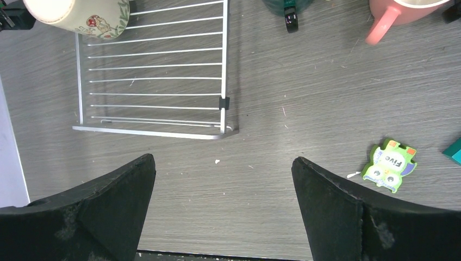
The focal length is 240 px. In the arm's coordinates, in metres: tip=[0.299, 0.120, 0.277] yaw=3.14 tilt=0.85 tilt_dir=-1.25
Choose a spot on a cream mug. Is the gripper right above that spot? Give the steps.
Cream mug: pixel (95, 18)
Where the gripper would land: (279, 131)
Gap right in the picture ≈ -0.268 m
Gap up in the picture ≈ 0.180 m
Picture right, in the arm's axes = (cos(yaw), sin(yaw)) = (cos(3.14), sin(3.14)) = (-1.000, 0.002)
Picture up, in the arm's axes = (-sin(yaw), cos(yaw)) = (-0.002, -1.000)
Move = gap right * picture right + gap up * picture up = -0.268 * (-1.000, 0.002) + 0.180 * (-0.002, -1.000) = (0.268, -0.181) m
Target = tip + move = (0.299, 0.120) + (0.268, -0.181) = (0.567, -0.061) m
Length of the move = sqrt(0.268^2 + (-0.181)^2) = 0.323 m
Lined up (within 0.02 m)? 0.323 >= 0.02, so no
